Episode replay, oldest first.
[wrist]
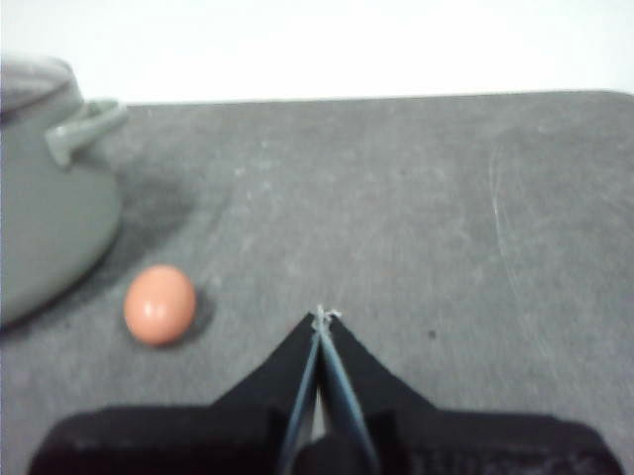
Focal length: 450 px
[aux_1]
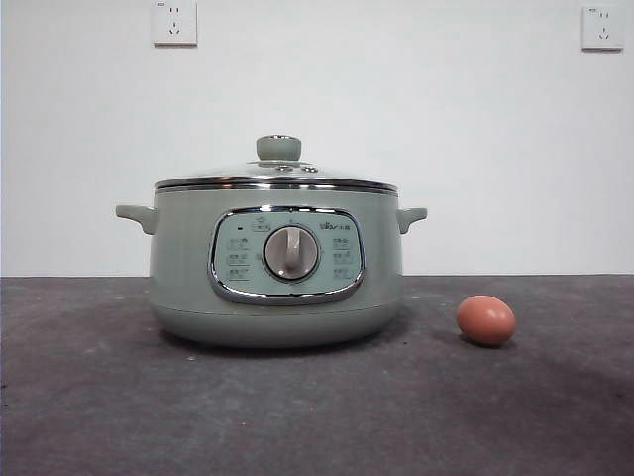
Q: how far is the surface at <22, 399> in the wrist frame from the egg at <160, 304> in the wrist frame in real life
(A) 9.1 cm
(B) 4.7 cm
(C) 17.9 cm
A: A
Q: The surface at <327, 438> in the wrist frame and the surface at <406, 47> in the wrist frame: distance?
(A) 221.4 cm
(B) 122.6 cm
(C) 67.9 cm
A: C
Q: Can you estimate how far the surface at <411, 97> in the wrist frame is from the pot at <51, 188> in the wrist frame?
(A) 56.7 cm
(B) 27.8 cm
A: A
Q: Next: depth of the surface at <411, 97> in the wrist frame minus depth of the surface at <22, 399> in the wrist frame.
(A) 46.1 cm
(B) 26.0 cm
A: A
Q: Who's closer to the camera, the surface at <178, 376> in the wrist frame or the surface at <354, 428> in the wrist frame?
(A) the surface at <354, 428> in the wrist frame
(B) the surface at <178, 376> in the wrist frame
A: A
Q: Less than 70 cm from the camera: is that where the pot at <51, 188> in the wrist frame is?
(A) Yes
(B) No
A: A
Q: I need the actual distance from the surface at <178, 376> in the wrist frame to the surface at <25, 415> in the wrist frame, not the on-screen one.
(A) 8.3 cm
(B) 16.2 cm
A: A
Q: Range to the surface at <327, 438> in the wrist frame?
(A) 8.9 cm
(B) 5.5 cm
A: A
